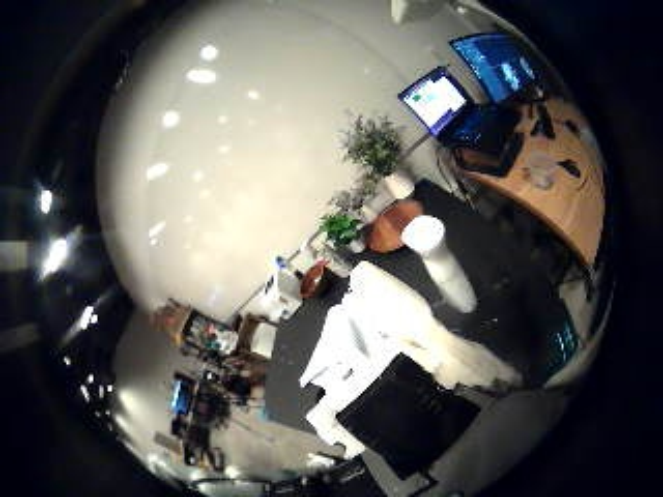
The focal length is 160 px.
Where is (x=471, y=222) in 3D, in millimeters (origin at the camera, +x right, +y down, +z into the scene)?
(433, -73, 370)

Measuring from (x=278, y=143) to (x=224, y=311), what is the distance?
1.94 metres

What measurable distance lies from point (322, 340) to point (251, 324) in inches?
48.88

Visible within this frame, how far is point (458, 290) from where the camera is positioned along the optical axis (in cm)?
22.9

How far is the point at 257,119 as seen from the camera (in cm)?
59.1

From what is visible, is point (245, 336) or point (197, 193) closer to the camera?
point (197, 193)

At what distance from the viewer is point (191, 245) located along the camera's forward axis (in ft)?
3.45

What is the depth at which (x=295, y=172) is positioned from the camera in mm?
759

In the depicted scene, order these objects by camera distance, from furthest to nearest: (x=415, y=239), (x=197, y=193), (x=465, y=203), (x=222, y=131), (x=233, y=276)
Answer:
(x=233, y=276) → (x=197, y=193) → (x=222, y=131) → (x=465, y=203) → (x=415, y=239)

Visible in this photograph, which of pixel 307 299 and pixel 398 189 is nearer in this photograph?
pixel 398 189

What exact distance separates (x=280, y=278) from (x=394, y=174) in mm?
822

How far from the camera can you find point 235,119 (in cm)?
57.8

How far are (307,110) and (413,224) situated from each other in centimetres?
73.5

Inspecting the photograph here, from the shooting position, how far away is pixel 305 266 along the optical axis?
113.0 centimetres

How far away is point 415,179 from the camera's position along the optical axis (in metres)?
0.73

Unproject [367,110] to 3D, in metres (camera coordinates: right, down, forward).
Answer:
(0.175, -0.620, 0.559)

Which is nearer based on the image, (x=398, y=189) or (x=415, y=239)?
(x=415, y=239)

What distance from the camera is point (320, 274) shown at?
0.84 m

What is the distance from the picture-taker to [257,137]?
0.65 meters

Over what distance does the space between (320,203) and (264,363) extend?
160.6 centimetres

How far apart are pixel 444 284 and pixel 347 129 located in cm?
73.6

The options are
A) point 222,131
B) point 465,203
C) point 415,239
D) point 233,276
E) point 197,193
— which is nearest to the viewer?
point 415,239

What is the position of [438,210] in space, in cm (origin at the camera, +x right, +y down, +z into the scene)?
(41.0, -13.7, 50.9)
